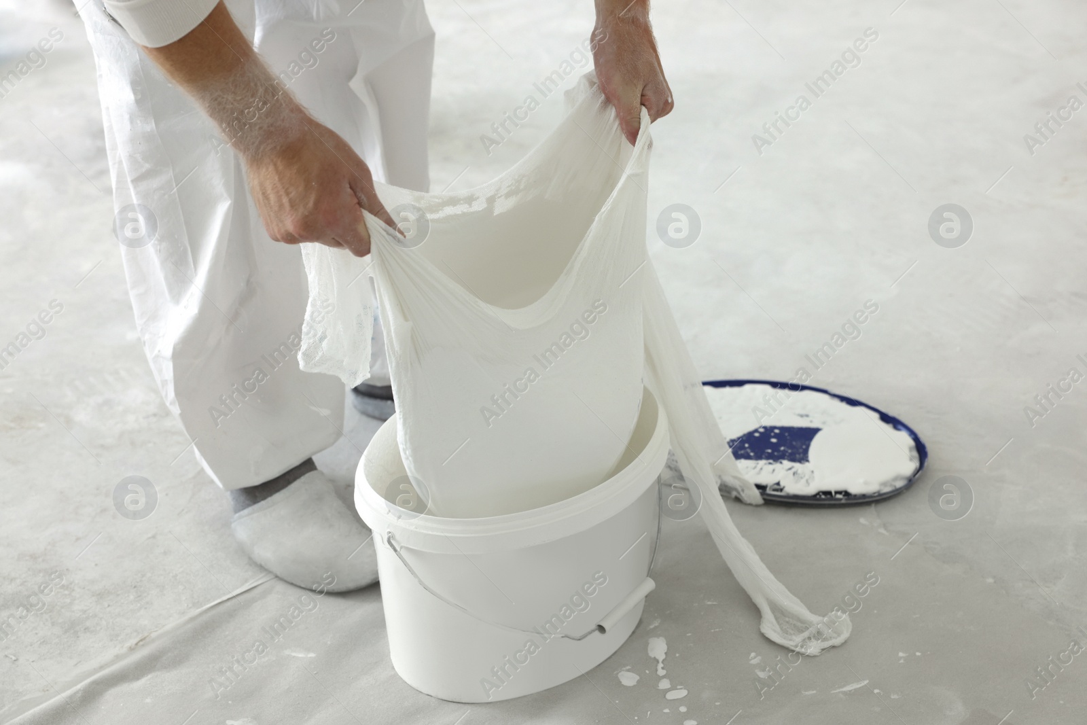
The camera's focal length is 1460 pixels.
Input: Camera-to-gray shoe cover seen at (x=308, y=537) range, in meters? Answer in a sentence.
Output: The gray shoe cover seen at (x=308, y=537) sits about 1.57 meters away.
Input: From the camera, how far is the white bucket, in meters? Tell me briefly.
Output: Maybe 1.31 meters.
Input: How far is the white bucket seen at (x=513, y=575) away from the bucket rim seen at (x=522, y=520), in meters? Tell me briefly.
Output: Somewhere around 0.06 meters.
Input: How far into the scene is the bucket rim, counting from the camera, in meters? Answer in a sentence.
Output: I'd estimate 1.28 meters.
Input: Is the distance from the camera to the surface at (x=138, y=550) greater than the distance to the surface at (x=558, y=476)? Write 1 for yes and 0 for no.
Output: 1
